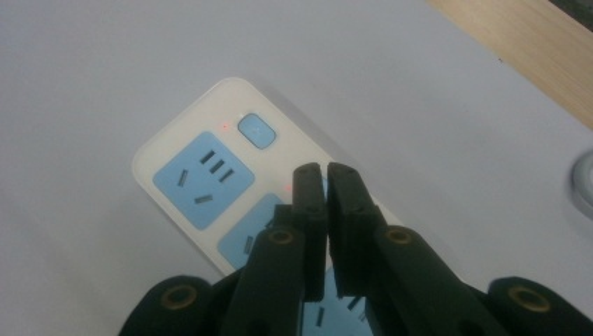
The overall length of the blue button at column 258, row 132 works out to 1.8 centimeters.
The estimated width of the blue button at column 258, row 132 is 1.1 centimeters.
